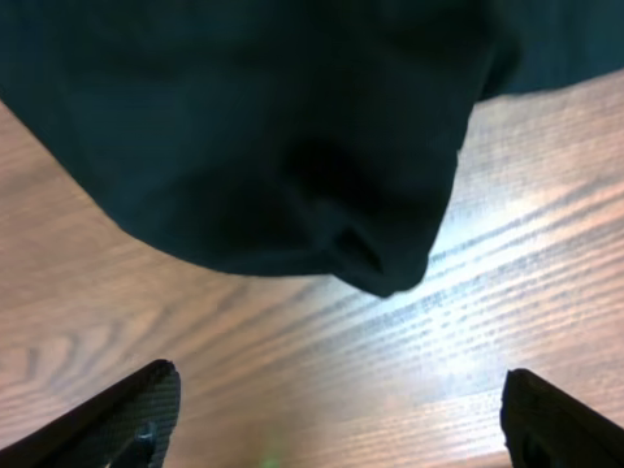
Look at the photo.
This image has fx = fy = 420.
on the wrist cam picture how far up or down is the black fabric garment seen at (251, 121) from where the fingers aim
Up by 0.037 m.
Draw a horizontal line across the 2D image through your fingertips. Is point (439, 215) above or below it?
Above.
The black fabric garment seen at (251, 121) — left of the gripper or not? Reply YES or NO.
YES.
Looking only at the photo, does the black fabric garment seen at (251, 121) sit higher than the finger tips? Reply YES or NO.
YES.
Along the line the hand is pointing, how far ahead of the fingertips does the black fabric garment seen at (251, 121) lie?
0.110 m.
